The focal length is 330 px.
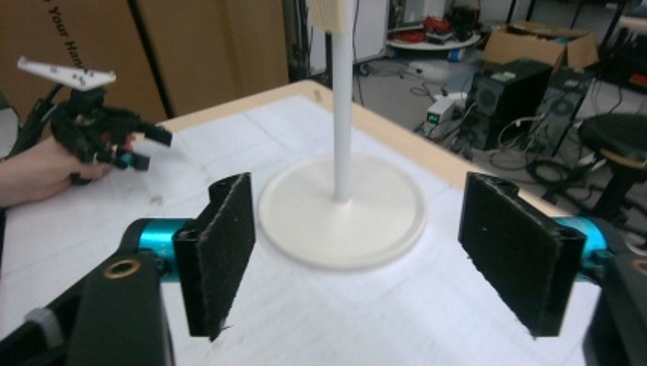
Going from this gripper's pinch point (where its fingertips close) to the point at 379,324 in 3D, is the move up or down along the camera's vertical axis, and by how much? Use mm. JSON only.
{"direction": "down", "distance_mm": 122}

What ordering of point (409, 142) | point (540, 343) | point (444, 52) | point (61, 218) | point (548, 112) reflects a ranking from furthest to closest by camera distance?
point (444, 52) > point (548, 112) > point (409, 142) > point (61, 218) > point (540, 343)

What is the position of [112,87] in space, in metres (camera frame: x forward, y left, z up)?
(1.810, 1.159, 0.522)

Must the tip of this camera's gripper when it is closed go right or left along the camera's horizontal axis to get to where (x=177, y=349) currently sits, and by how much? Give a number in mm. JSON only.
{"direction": "left", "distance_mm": 134}

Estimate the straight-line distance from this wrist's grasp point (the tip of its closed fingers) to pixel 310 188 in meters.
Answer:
0.326

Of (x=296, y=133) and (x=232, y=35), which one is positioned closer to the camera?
(x=296, y=133)

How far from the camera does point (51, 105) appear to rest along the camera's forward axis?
0.436m

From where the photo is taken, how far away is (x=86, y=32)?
1625 mm

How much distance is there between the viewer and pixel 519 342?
0.924 ft

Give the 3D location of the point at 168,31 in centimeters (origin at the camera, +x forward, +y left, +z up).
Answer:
(172.8, 81.0, 79.4)

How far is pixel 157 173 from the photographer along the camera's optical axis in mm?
497

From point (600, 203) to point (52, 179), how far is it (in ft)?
4.723

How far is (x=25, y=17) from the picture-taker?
58.19 inches

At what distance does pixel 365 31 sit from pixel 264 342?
2702mm

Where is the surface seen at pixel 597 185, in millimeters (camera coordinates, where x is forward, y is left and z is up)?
(1300, -1084, -11)

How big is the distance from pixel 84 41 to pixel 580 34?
3091 millimetres

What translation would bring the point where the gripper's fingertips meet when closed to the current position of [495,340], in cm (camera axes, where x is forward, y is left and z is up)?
(17.1, -14.0, -13.0)

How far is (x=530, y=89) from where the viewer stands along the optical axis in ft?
5.327

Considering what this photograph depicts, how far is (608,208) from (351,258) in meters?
1.167

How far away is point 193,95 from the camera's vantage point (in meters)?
1.975

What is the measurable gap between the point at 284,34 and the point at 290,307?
6.889 ft

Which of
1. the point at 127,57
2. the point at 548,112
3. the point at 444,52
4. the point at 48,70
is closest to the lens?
the point at 48,70

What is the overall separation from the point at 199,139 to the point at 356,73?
2353mm

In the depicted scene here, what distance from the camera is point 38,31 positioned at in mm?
1523

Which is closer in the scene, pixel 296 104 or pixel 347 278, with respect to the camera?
pixel 347 278

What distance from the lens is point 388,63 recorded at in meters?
2.903

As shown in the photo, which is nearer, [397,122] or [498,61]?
[397,122]
